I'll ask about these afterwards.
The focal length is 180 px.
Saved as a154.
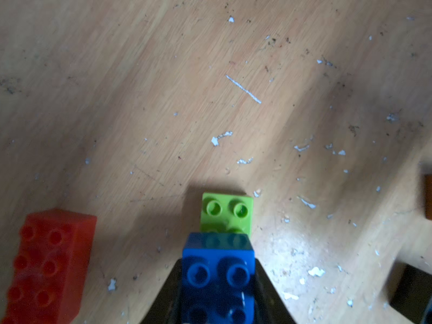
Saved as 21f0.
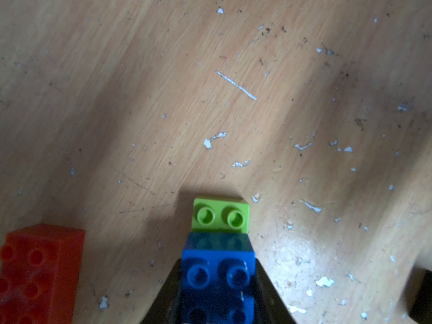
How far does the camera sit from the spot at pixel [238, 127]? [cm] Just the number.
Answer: 11.9
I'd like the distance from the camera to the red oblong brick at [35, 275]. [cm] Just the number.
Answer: 9.4
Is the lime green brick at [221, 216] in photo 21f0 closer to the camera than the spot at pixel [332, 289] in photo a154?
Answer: yes
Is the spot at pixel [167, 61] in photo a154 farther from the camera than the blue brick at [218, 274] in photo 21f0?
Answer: yes
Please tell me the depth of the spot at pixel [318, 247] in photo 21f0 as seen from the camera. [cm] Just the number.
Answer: 11.7
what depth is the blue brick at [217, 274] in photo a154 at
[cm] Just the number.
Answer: 7.6
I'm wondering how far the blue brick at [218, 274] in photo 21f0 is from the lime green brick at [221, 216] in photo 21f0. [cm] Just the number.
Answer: 2.7
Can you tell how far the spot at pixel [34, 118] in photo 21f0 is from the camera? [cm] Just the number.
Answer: 11.6
